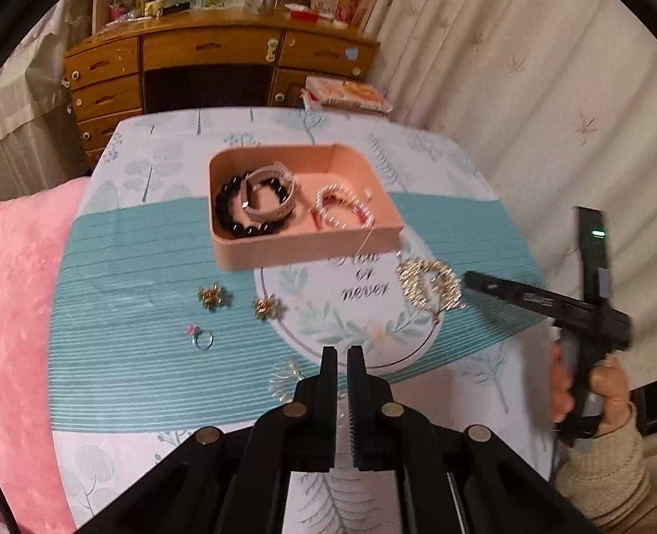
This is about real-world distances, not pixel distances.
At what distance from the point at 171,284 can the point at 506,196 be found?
0.564 meters

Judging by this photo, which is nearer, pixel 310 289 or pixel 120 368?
pixel 120 368

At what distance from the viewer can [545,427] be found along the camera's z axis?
23.8 centimetres

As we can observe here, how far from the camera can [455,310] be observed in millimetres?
291

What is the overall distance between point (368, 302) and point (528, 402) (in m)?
0.250

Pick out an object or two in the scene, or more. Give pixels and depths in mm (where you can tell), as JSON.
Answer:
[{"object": "pearl bracelet", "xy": [344, 200]}, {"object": "ring", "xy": [202, 338]}, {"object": "curtain", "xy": [542, 91]}, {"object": "pink box", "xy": [311, 250], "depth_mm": 257}, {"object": "pink blanket", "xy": [16, 295]}, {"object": "pale watch band", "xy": [274, 191]}]

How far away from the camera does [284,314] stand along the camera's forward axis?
0.239 metres

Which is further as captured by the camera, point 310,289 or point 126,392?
point 310,289

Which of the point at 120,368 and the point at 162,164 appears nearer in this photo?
the point at 120,368

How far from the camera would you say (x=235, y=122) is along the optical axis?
1.210 feet

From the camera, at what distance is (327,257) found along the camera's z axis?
0.278 meters

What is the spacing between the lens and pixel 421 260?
12.06 inches

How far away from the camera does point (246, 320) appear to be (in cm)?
22.8

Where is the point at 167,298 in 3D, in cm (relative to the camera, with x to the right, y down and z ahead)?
(-14.3, 2.6, 21.7)

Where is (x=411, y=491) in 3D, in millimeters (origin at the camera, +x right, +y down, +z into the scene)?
(17, 46, 42)

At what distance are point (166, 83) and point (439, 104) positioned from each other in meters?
0.945

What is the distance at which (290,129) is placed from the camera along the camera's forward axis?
388mm

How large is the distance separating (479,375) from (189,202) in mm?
369
